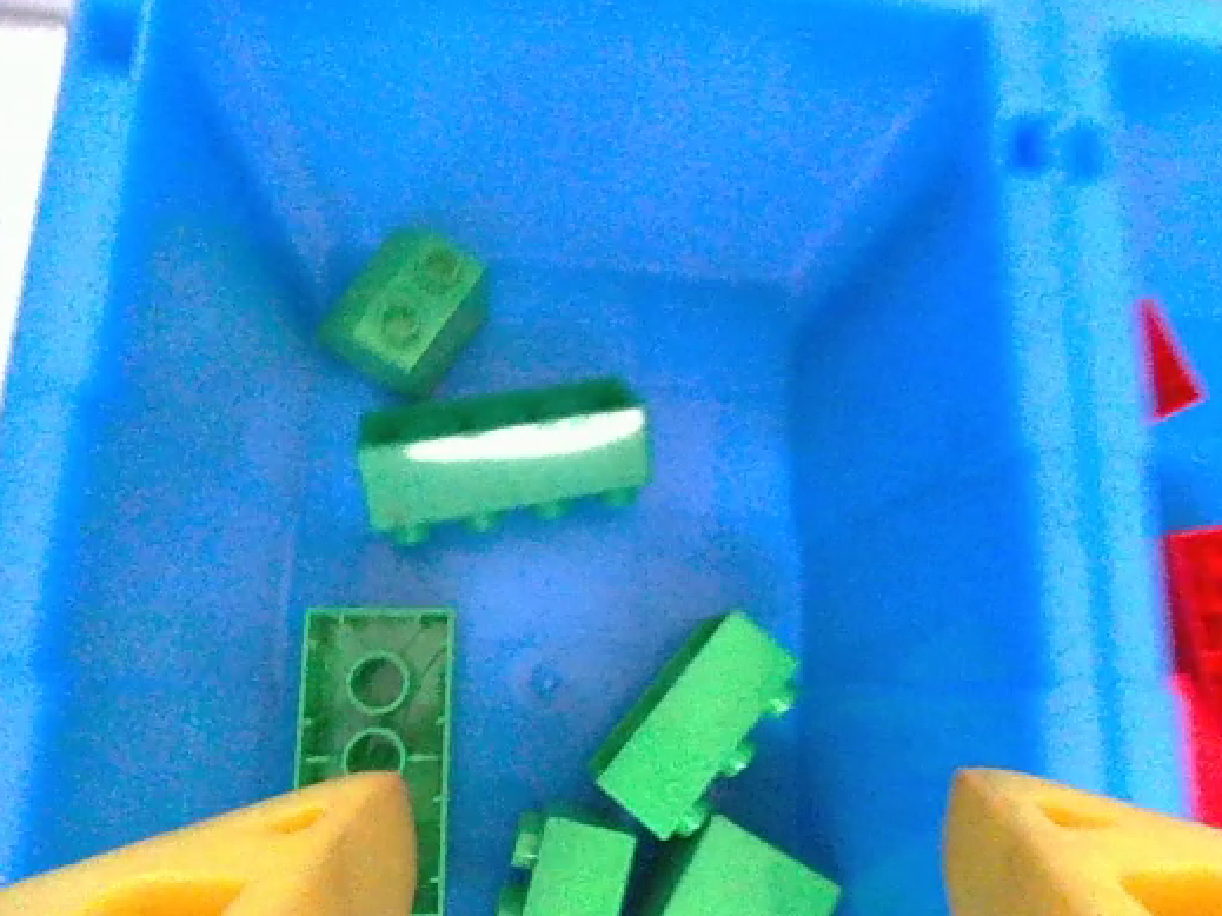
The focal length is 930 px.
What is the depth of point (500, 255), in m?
0.237
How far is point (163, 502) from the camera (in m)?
0.143
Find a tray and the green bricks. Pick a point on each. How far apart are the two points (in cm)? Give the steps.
Tray: pixel (907, 425), depth ≈ 18.4 cm
Green bricks: pixel (695, 728), depth ≈ 19.8 cm
Gap in the image plane ≈ 7.7 cm
Depth gap = 19.8 − 18.4 = 1.4 cm
Total distance = √(gap in the image plane² + depth gap²) = √(7.7² + 1.4²) = 7.8 cm
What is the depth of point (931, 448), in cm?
17.4
